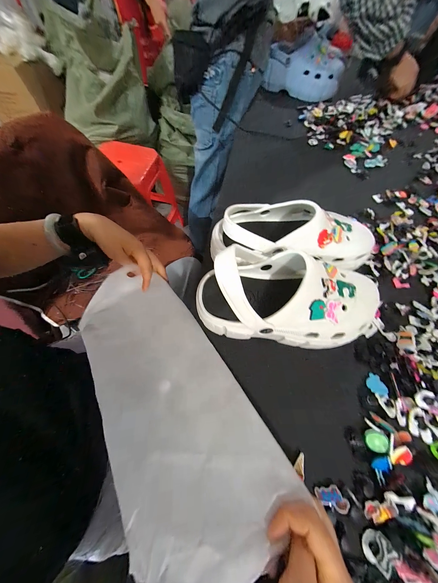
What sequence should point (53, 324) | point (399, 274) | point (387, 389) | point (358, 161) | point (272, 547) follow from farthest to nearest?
point (53, 324)
point (358, 161)
point (399, 274)
point (387, 389)
point (272, 547)

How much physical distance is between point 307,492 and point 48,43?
250.6 centimetres

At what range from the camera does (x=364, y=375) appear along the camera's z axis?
274mm

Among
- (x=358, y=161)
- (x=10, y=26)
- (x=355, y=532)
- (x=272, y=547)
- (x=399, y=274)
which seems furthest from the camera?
(x=10, y=26)

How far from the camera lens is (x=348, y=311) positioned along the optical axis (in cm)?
24.2

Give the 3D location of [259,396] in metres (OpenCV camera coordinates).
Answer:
(0.057, 0.150, 0.270)

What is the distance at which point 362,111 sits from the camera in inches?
22.99

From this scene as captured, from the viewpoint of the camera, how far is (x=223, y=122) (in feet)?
1.915

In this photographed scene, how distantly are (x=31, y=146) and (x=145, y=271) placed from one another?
23.22 inches

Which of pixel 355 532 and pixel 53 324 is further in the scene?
pixel 53 324

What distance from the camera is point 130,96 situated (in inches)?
43.96

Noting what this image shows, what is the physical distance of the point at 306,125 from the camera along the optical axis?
1.817 ft

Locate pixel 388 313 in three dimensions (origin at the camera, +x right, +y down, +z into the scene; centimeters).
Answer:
(28.4, 3.7, 31.9)

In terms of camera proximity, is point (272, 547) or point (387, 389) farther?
point (387, 389)

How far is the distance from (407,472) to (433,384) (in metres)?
0.115

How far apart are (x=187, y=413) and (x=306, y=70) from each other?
37.03 inches

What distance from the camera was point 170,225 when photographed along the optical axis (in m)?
0.770

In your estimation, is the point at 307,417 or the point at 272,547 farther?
the point at 307,417

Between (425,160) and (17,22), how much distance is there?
2.319 metres

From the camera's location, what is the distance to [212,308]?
23.9cm

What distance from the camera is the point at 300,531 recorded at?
0.162 meters

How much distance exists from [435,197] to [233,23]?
633 millimetres

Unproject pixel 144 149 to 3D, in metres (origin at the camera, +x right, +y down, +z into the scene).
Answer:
(-0.365, -0.692, 0.925)
